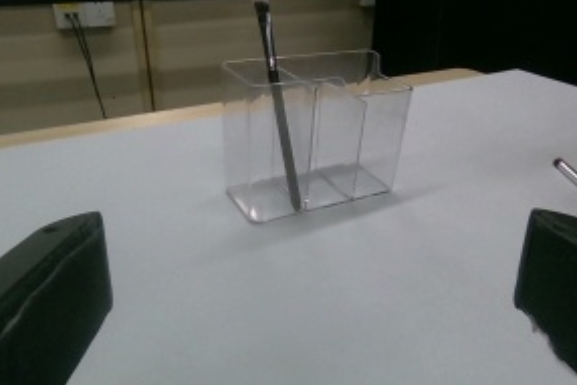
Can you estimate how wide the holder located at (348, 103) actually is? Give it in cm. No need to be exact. Roughly 13 cm
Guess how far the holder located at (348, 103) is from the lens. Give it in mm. Roughly 290 mm
